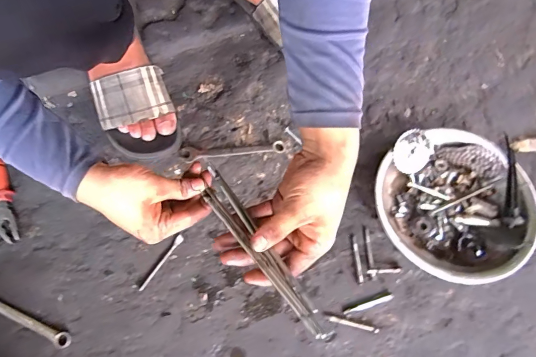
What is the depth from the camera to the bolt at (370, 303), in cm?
46.8
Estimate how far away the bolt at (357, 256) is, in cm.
48.7
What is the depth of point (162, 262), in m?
0.486
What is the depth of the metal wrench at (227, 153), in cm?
54.5
